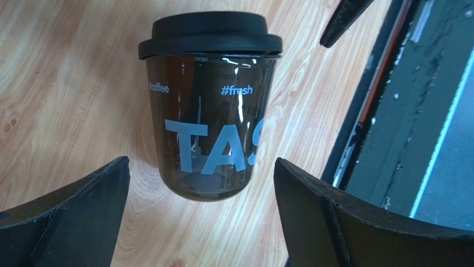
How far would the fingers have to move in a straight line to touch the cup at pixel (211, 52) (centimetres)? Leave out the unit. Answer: 5.9
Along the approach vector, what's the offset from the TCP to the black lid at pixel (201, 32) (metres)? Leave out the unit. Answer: 0.051
